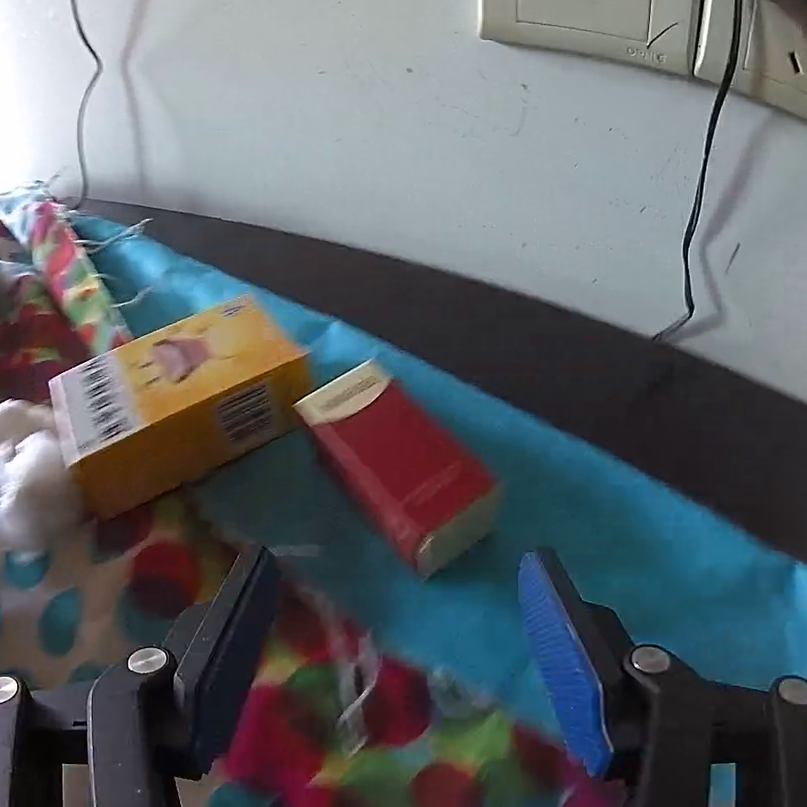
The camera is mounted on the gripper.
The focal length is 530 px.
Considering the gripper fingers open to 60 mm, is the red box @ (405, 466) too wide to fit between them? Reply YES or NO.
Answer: NO.
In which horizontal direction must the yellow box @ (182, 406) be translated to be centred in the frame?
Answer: Right.
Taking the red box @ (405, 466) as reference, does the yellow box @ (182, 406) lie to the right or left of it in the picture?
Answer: Left.
